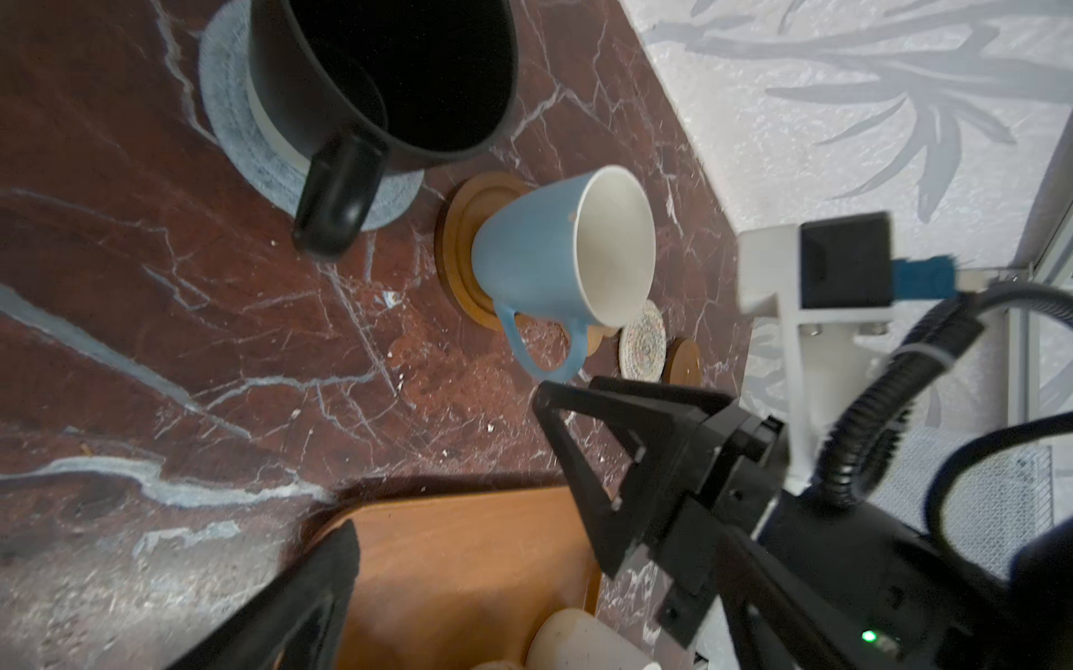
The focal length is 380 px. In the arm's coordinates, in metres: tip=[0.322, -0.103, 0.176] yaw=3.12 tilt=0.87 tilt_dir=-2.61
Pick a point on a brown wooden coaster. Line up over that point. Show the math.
Brown wooden coaster: at (489, 191)
Going straight down, the gripper lands at: (315, 419)
Error right in the picture ~ 0.112 m
Error up in the picture ~ 0.137 m
Picture right, in the arm's axes = (cos(yaw), sin(yaw)) = (cos(3.12), sin(3.12)) = (-1.000, 0.022)
Picture up, in the arm's axes = (-sin(yaw), cos(yaw)) = (-0.022, -1.000)
Move = error right * picture right + error up * picture up = 0.112 * (-1.000, 0.022) + 0.137 * (-0.022, -1.000) = (-0.115, -0.135) m
Goal = tip + move = (0.322, -0.103) + (-0.115, -0.135) = (0.207, -0.238) m
Length of the move = sqrt((-0.115)**2 + (-0.135)**2) = 0.177 m
Lined up to begin with (within 0.02 m)? 0.177 >= 0.02, so no
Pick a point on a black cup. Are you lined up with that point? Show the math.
Black cup: at (385, 82)
Going straight down, the gripper lands at: (315, 419)
Error right in the picture ~ 0.030 m
Error up in the picture ~ 0.172 m
Picture right, in the arm's axes = (cos(yaw), sin(yaw)) = (cos(3.12), sin(3.12)) = (-1.000, 0.022)
Picture up, in the arm's axes = (-sin(yaw), cos(yaw)) = (-0.022, -1.000)
Move = error right * picture right + error up * picture up = 0.030 * (-1.000, 0.022) + 0.172 * (-0.022, -1.000) = (-0.034, -0.171) m
Goal = tip + move = (0.322, -0.103) + (-0.034, -0.171) = (0.288, -0.274) m
Length of the move = sqrt((-0.034)**2 + (-0.171)**2) = 0.174 m
Lined up (within 0.02 m)? 0.174 >= 0.02, so no
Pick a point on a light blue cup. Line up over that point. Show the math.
Light blue cup: at (564, 249)
Going straight down, the gripper lands at: (315, 419)
Error right in the picture ~ 0.083 m
Error up in the picture ~ 0.085 m
Picture right, in the arm's axes = (cos(yaw), sin(yaw)) = (cos(3.12), sin(3.12)) = (-1.000, 0.022)
Picture up, in the arm's axes = (-sin(yaw), cos(yaw)) = (-0.022, -1.000)
Move = error right * picture right + error up * picture up = 0.083 * (-1.000, 0.022) + 0.085 * (-0.022, -1.000) = (-0.085, -0.083) m
Goal = tip + move = (0.322, -0.103) + (-0.085, -0.083) = (0.237, -0.186) m
Length of the move = sqrt((-0.085)**2 + (-0.083)**2) = 0.119 m
Lined up to begin with (within 0.02 m)? 0.119 >= 0.02, so no
